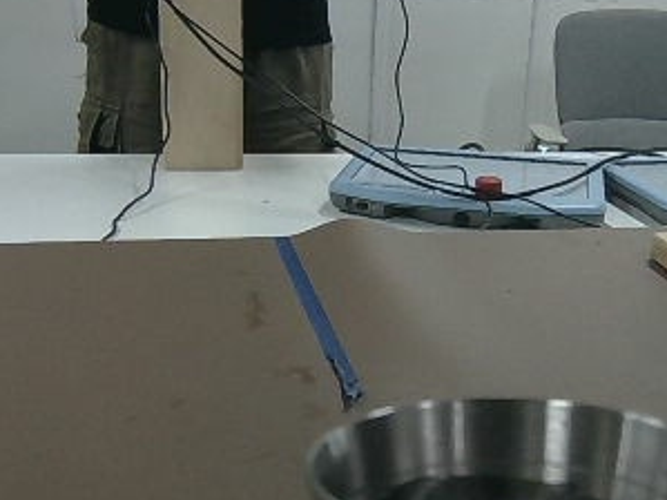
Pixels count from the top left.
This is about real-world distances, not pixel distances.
How far do you reckon point (x=511, y=335) is from point (x=480, y=396)?
=> About 7.6 cm, straight-line.
distance camera point (x=572, y=50)
=> Around 230.5 cm.
From this vantage point, how far off is point (x=616, y=436)?
=> 21.2 cm or so.
